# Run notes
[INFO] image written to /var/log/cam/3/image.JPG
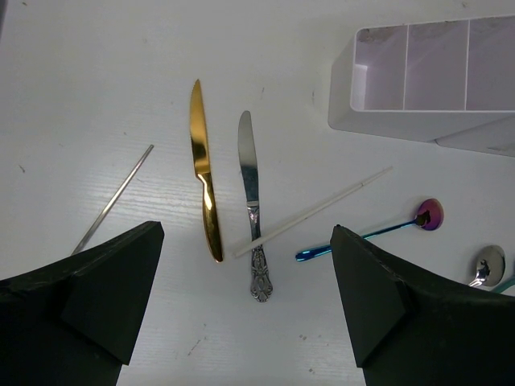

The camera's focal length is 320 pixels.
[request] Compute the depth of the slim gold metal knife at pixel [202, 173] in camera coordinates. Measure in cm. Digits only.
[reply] 37.1
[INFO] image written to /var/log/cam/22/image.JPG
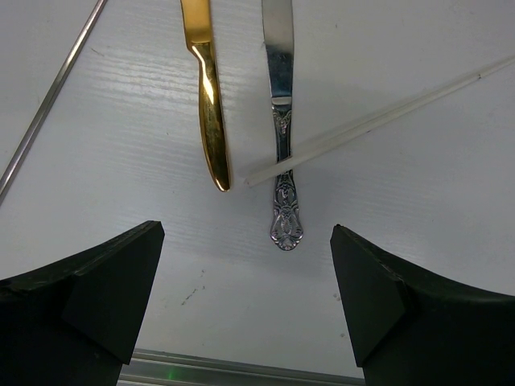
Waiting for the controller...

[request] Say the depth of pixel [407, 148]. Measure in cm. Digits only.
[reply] 23.9
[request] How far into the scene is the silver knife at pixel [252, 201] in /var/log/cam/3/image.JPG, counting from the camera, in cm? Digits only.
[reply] 38.0
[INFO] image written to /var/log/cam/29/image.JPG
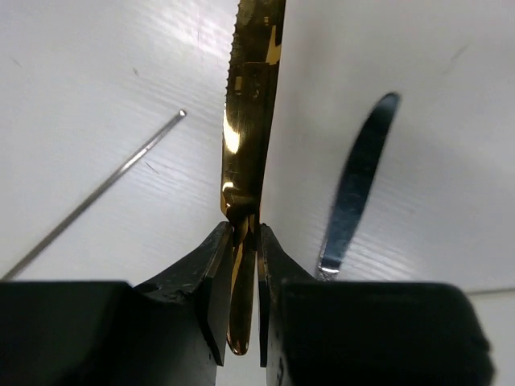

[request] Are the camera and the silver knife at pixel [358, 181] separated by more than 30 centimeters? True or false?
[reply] false
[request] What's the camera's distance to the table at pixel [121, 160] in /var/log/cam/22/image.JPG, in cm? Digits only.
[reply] 23.9
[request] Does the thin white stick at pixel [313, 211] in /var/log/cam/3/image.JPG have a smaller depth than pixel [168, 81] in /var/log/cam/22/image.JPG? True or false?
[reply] false
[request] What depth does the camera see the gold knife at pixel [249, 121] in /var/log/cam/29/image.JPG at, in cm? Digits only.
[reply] 12.0
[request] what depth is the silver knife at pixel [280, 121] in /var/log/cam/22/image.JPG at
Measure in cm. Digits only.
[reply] 23.1
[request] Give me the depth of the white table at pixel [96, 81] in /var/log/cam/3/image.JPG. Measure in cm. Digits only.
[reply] 36.4
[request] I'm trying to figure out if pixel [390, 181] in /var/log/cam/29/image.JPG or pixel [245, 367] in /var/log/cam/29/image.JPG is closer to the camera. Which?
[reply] pixel [390, 181] in /var/log/cam/29/image.JPG
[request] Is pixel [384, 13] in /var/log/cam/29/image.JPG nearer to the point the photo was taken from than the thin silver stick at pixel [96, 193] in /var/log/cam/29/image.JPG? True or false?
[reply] true
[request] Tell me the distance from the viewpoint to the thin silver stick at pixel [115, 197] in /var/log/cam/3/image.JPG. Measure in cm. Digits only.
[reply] 35.8
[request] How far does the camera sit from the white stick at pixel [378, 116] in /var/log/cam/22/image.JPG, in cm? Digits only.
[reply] 23.2
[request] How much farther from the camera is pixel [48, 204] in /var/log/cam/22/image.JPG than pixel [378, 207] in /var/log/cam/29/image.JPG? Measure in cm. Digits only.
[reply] 5.1
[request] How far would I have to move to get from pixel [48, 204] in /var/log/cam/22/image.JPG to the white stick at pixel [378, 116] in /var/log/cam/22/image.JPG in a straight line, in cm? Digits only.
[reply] 26.3
